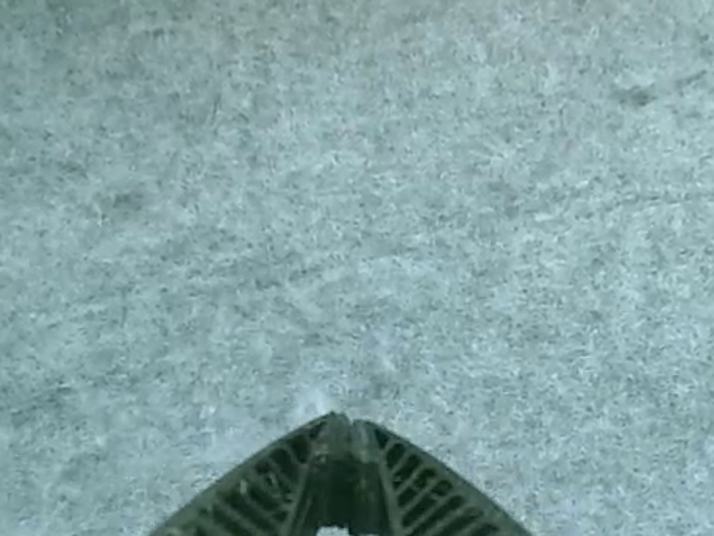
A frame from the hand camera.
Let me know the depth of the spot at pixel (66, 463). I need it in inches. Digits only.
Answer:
8.2
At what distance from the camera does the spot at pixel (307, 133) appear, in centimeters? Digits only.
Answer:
23.1
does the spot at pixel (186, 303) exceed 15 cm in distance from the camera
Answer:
yes
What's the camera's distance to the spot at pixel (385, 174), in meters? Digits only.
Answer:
0.228
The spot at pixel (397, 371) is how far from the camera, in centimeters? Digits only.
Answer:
21.4
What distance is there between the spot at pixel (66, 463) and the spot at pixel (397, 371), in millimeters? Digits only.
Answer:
101
